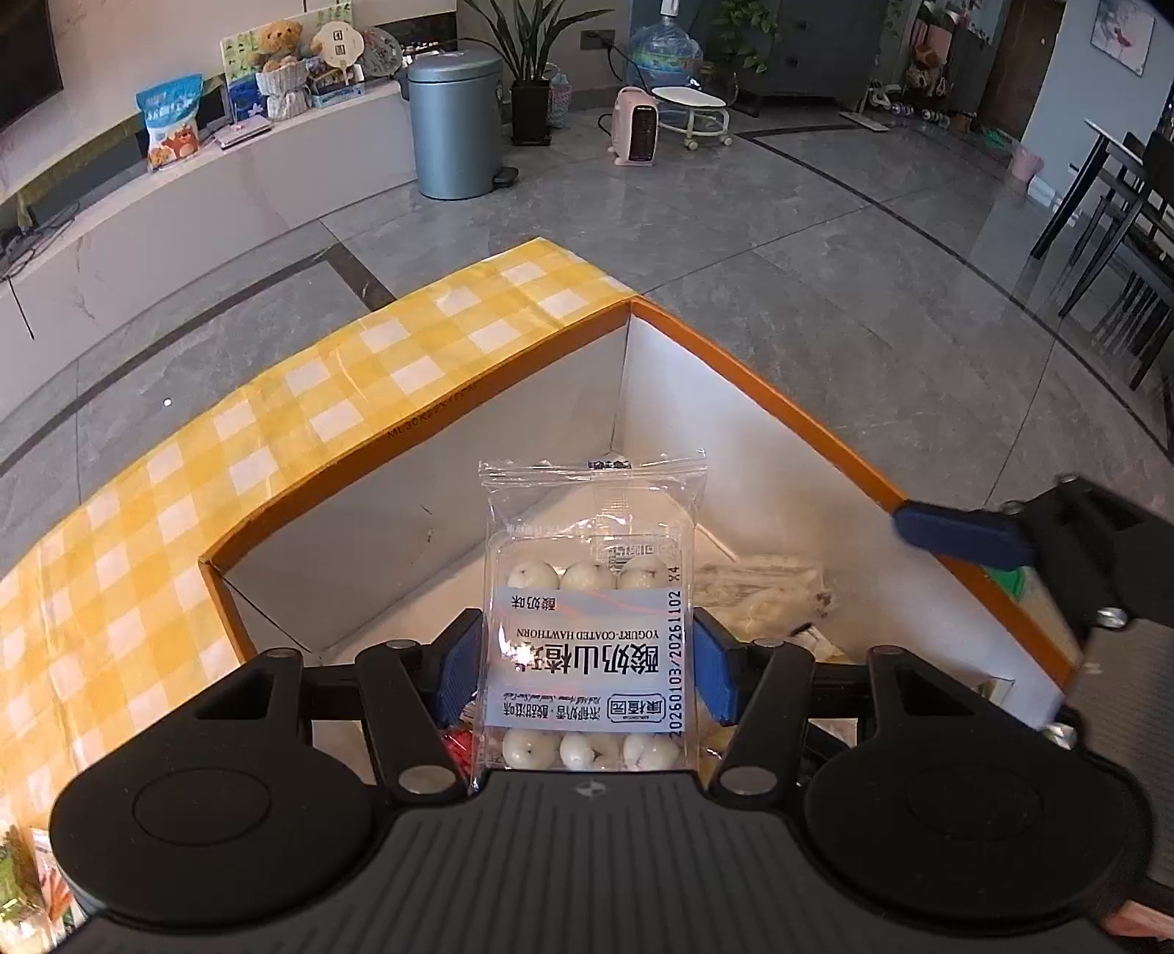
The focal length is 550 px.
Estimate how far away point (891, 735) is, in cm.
6.3
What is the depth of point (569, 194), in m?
1.323
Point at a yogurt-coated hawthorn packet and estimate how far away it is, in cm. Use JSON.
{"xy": [588, 617], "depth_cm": 13.5}
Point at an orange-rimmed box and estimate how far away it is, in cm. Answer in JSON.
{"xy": [771, 401], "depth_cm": 21.8}
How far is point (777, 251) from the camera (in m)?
1.231
